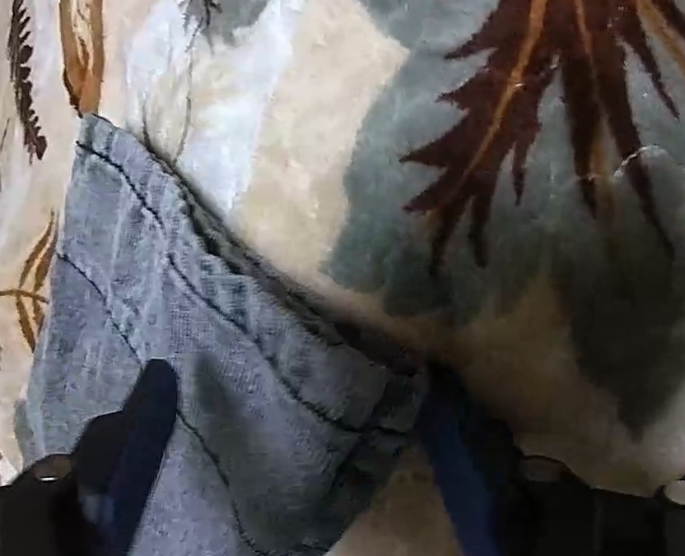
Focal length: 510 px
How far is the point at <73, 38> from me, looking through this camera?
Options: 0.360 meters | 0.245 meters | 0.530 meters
0.245 meters
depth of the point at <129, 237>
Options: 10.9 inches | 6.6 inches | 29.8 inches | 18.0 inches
6.6 inches
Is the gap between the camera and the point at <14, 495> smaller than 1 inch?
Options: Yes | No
No
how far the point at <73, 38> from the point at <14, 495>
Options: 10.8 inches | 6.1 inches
10.8 inches
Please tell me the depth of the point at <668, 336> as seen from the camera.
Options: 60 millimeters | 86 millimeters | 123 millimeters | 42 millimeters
86 millimeters
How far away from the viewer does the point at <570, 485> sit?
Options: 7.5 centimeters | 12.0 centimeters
7.5 centimeters
